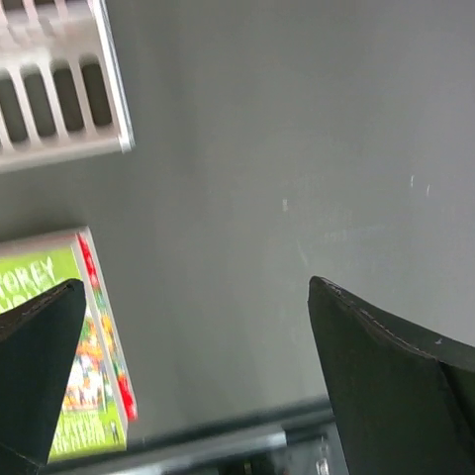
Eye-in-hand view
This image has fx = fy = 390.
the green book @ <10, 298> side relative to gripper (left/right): left
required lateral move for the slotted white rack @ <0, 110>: left
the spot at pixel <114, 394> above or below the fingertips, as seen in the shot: below
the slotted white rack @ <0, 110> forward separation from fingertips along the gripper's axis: 199mm
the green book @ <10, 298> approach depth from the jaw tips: 81mm
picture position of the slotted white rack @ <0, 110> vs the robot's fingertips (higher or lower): higher
